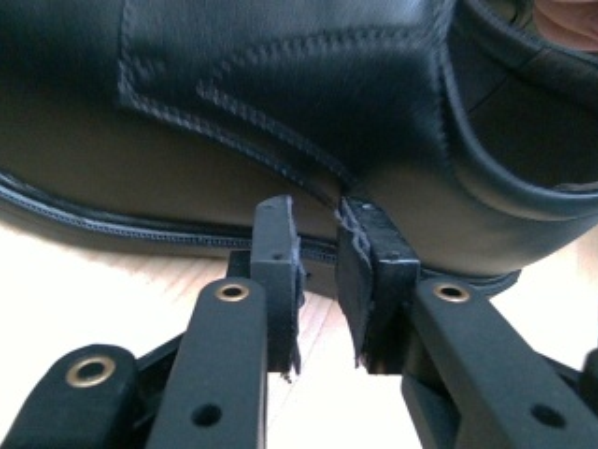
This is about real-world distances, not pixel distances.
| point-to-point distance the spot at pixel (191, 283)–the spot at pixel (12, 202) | 5.9 cm. |
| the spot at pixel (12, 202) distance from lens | 11.4 cm. |
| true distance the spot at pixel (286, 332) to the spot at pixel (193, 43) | 7.1 cm. |
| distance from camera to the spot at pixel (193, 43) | 9.7 cm. |
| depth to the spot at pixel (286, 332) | 8.1 cm. |
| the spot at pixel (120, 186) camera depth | 11.8 cm. |
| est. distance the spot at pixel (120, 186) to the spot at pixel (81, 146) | 1.6 cm. |
